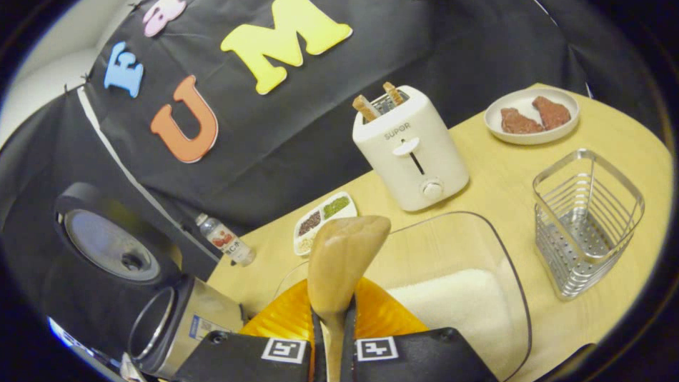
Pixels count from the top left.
> Can you estimate how far the pale wooden spoon at pixel x=341, y=264 is from the surface at x=207, y=256?
a: 158 cm
b: 106 cm
c: 71 cm
b
> camera to the pale wooden spoon at pixel x=341, y=264 distance pls
a: 9 cm
b: 14 cm
a
> I'm trying to figure out if the surface at x=422, y=103 or the surface at x=336, y=243 is closer to the camera. Which?
a: the surface at x=422, y=103
b: the surface at x=336, y=243
b
> Distance, the surface at x=256, y=193 to the surface at x=319, y=309?
a: 72 cm
b: 154 cm
c: 328 cm
a
> How far off is the surface at x=277, y=93 from the surface at x=336, y=243?
a: 30 cm
b: 14 cm
c: 65 cm
d: 6 cm
c
> Assess if the surface at x=277, y=93 is at a larger distance from the camera than the surface at x=319, y=309.
a: Yes
b: No
a
> How far into the scene is the surface at x=207, y=256, counting from the camera?
a: 23 cm
b: 90 cm
c: 11 cm
d: 45 cm
b
> Can you tell how far the surface at x=256, y=193 is from the camera?
a: 24 cm
b: 43 cm
c: 76 cm
d: 13 cm
c
